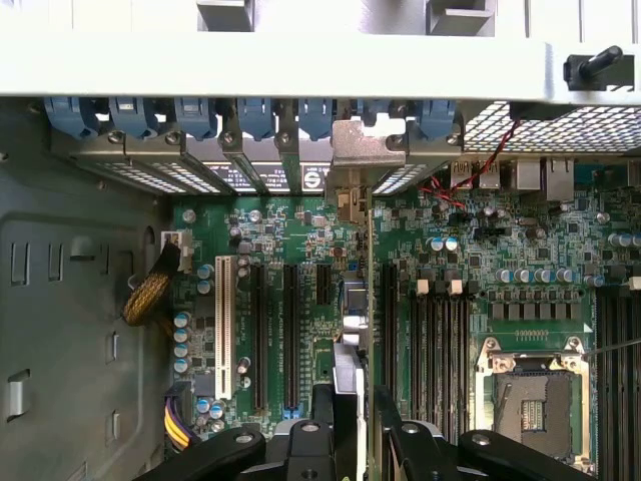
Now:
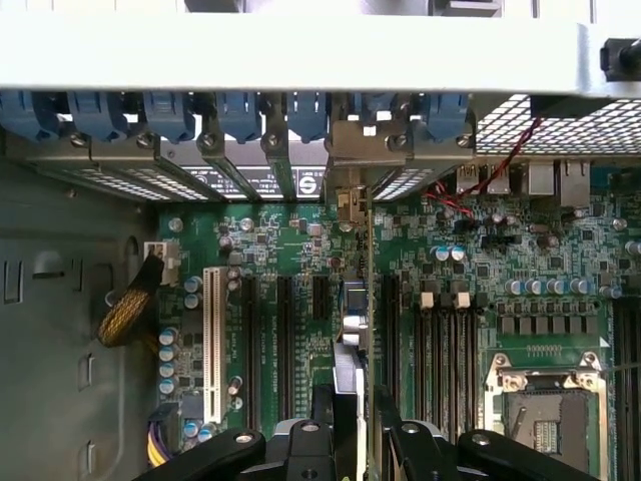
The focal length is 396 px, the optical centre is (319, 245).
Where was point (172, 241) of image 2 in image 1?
[186, 231]
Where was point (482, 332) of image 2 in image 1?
[474, 317]
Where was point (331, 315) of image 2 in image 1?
[333, 300]
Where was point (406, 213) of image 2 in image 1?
[403, 207]
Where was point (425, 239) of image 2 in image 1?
[421, 231]
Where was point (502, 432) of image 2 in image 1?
[492, 412]
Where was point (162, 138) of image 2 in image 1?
[188, 136]
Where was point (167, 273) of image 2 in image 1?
[183, 260]
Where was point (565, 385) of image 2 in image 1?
[550, 367]
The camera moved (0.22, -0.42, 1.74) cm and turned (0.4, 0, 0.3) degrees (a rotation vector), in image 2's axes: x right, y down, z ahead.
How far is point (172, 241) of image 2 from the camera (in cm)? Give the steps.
In image 1: (186, 231)
Lens distortion: small
Without the rotation = (186, 231) rotated by (-0.4, 0, -0.3) degrees = (186, 234)
Shift in x = 186 - 172 = 14 px
Pixels from centre = 186 - 319 = -133 px
Depth = (focal length × move right - pixels from centre × move ahead) / shift = (396 × 0.22 - (-133) × 1.74) / 14 = (87.12 - (-231.42)) / 14 = 318.54 / 14 = 22.8 cm
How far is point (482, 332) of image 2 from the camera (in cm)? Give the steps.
In image 1: (474, 317)
Lens distortion: small
Without the rotation = (474, 317) rotated by (-0.4, 0, -0.3) degrees = (475, 319)
Shift in y = 319 - 332 = -13 px
Pixels from centre = 319 - 245 = 74 px
Depth = (focal length × move down - pixels from centre × move ahead) / shift = (396 × (-0.42) - 74 × 1.74) / (-13) = (-166.32 - 128.76) / (-13) = -295.08 / (-13) = 22.7 cm
